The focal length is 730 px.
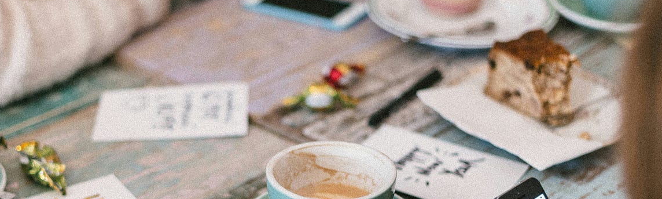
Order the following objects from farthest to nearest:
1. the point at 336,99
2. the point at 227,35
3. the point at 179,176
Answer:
the point at 227,35
the point at 336,99
the point at 179,176

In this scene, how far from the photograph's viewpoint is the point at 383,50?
1.31m

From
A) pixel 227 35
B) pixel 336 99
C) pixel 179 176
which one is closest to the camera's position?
pixel 179 176

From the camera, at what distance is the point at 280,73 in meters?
1.22

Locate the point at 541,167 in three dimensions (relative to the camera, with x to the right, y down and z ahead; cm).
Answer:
(26, 8, 92)

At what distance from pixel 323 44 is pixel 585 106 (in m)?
0.47

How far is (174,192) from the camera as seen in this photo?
0.89 meters

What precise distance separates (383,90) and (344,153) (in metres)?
0.40

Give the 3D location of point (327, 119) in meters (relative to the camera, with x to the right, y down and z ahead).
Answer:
(0.00, 0.03, 1.07)

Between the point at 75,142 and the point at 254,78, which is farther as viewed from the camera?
the point at 254,78

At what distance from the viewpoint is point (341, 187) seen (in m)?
0.78

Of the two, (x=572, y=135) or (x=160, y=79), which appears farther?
(x=160, y=79)

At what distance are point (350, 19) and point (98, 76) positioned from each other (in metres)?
0.49

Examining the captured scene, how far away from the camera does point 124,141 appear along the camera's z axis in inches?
39.8

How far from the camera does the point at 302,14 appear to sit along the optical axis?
1441mm

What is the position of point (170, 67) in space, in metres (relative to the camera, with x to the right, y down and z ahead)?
(-0.28, -0.06, 1.26)

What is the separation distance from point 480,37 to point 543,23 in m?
0.13

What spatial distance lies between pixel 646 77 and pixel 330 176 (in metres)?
0.40

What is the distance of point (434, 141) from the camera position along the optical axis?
102 centimetres

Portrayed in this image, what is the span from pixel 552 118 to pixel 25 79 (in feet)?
2.60

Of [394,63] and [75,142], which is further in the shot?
[394,63]

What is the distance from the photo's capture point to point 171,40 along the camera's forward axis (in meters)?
1.36

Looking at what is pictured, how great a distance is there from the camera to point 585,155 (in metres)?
0.98
